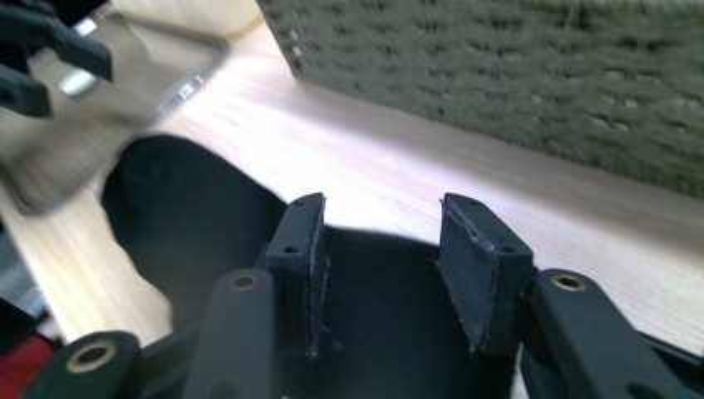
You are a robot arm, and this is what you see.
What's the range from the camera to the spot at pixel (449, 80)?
0.164m.
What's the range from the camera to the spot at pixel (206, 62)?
0.306m.
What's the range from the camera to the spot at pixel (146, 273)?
0.191m.
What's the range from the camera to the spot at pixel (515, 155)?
0.164m.
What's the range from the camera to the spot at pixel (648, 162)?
0.133m.
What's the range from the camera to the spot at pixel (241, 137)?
0.236m.
